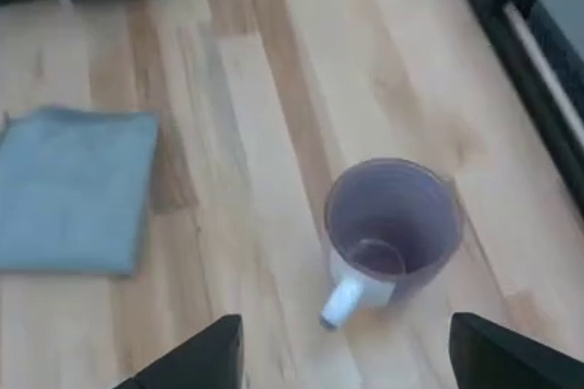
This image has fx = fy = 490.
- Sliding a ruler held flat across the picture from its bottom edge upward, which of the ribbed lavender mug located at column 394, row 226 or the handle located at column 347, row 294 does the ruler reach first?
- the handle
- Reading the camera's view from left to right, is the gripper reached before the ribbed lavender mug?
- yes
